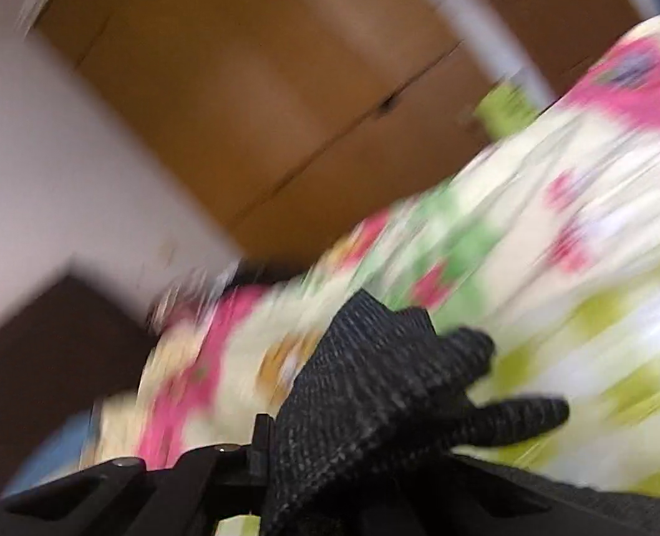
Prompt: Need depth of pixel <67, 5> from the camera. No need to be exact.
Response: 2.0 meters

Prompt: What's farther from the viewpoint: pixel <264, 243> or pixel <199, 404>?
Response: Pixel <264, 243>

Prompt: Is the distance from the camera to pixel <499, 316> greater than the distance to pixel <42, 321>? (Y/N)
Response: N

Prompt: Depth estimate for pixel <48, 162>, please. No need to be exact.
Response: 1.8 meters

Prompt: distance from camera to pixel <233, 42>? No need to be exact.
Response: 2.0 meters

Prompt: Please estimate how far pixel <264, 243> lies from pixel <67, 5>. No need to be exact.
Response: 1.8 meters

